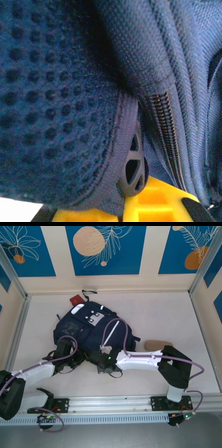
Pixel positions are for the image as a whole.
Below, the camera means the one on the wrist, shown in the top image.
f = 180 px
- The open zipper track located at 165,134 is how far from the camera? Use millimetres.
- approximately 78 millimetres
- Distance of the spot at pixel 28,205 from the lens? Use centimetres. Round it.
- approximately 10 centimetres
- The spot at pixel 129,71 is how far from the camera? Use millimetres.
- approximately 60 millimetres
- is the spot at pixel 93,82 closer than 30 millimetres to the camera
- no
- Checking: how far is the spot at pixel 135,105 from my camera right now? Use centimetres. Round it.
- approximately 6 centimetres
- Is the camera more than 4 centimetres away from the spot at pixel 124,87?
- yes
